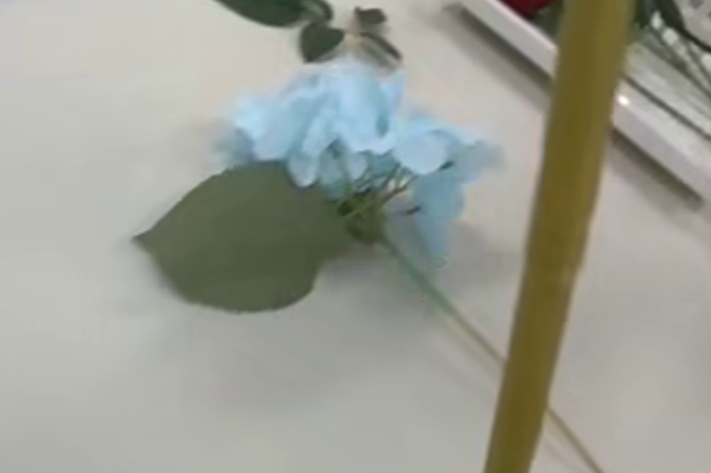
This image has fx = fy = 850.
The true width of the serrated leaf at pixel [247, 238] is 8 centimetres.
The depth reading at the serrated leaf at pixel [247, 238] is 44 centimetres.
